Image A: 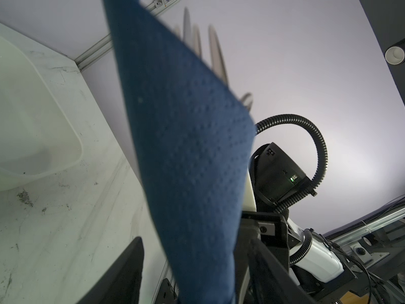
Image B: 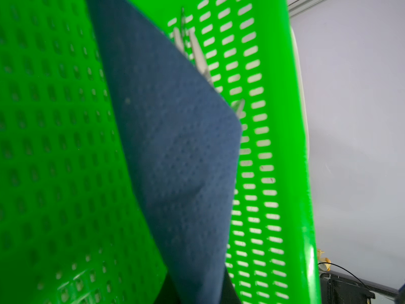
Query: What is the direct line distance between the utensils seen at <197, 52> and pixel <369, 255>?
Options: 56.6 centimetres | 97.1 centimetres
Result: 97.1 centimetres
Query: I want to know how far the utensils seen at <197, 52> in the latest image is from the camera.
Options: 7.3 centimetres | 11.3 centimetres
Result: 11.3 centimetres
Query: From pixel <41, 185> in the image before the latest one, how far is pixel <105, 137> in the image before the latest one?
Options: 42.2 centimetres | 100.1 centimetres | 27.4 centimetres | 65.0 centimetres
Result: 27.4 centimetres
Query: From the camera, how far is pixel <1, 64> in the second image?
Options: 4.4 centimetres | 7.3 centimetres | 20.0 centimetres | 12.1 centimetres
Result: 7.3 centimetres
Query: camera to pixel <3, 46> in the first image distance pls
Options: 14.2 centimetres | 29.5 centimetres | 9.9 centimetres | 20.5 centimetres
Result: 29.5 centimetres
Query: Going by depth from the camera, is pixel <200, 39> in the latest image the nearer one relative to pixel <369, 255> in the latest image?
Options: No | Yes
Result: Yes
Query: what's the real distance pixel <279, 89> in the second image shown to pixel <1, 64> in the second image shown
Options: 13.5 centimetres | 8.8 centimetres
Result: 13.5 centimetres
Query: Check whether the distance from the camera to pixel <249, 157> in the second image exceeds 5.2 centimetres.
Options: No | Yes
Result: Yes
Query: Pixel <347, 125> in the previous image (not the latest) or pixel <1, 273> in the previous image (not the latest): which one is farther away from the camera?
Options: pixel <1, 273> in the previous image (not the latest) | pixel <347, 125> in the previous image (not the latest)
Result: pixel <347, 125> in the previous image (not the latest)
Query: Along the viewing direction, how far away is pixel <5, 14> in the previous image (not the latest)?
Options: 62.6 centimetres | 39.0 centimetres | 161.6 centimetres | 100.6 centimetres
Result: 39.0 centimetres
